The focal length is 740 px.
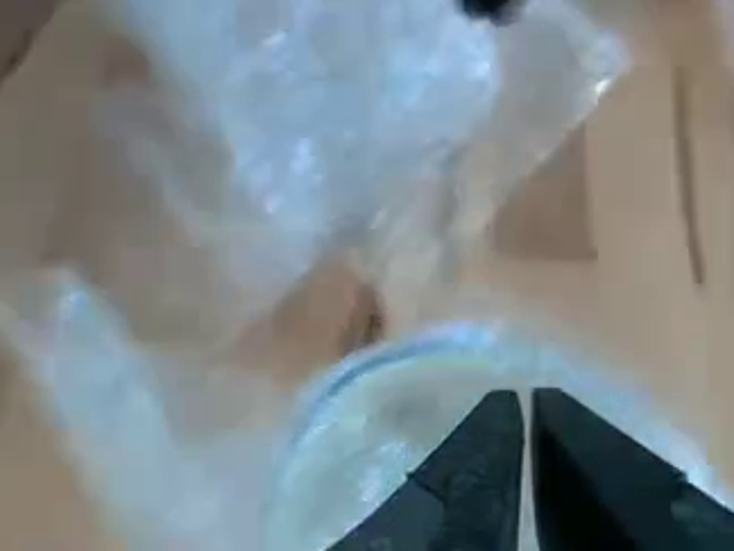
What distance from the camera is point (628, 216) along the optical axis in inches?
12.54

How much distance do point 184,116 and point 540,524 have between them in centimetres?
28.8

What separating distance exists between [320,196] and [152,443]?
0.395 feet

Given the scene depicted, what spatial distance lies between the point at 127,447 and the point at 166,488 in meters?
0.020

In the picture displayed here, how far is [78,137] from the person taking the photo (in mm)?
334

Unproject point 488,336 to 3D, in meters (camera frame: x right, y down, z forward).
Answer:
(0.048, 0.024, 0.285)

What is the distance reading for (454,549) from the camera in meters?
0.061

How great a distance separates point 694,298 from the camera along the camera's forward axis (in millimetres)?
296

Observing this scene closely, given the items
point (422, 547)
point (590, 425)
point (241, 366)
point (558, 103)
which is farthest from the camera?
point (558, 103)

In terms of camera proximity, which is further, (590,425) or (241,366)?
(241,366)

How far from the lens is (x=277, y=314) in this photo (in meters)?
0.289

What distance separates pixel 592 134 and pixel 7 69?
27.0cm

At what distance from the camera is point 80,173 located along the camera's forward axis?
1.062ft

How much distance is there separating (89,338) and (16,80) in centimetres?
14.0

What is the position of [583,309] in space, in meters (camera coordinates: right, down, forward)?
(0.089, 0.014, 0.293)

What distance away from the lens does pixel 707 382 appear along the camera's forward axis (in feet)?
0.903

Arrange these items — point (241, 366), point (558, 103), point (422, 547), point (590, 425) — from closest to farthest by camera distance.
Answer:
point (422, 547) < point (590, 425) < point (241, 366) < point (558, 103)

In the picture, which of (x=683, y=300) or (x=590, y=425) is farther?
(x=683, y=300)

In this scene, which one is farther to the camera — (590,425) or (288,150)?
(288,150)

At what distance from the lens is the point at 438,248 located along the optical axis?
306 millimetres

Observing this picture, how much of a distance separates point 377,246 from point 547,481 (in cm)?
22.1

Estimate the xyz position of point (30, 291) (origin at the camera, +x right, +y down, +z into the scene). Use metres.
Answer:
(-0.125, 0.006, 0.293)

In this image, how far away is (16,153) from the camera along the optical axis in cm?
32.8
